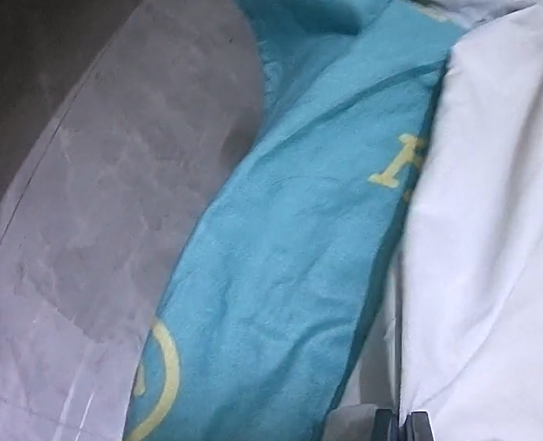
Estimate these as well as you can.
Of the teal bed sheet at pixel (285, 221) and the point at (350, 30), the one in front from the camera's view is the teal bed sheet at pixel (285, 221).
The distance from the camera to the point at (105, 13) is 32.9 inches.
In this image, the depth of the point at (58, 388) is roughly 23.1 inches.
Looking through the camera, the point at (110, 181) is about 28.0 inches away.
The point at (206, 80) is at a depth of 31.5 inches.
Between the point at (276, 316) and the point at (26, 7), the object deeper in the scene is the point at (26, 7).
The 3D distance between the point at (26, 7) and the teal bed sheet at pixel (285, 221) comes to 30.3 inches.
